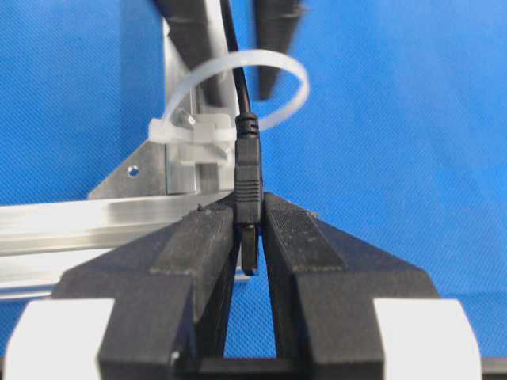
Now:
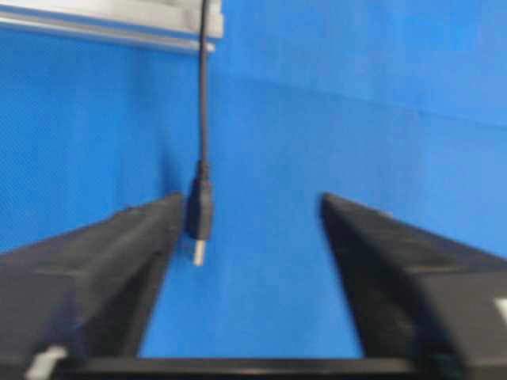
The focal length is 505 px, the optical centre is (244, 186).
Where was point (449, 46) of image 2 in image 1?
out of view
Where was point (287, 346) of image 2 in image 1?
out of view
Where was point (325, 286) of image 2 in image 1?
out of view
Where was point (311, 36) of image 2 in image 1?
[365, 198]
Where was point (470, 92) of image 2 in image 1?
out of view
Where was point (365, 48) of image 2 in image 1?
[439, 195]
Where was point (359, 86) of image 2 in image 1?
[444, 247]
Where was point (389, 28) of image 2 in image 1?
[462, 162]
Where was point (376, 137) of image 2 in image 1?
[488, 313]
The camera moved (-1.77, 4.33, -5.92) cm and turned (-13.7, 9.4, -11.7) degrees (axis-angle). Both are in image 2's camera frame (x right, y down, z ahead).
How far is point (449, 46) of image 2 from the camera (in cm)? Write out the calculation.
Match in image 1: out of view, so can't triangulate
Estimated depth ≈ 30.6 cm
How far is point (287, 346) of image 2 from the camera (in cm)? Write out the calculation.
Match in image 1: out of view, so can't triangulate
Estimated depth ≈ 24.6 cm
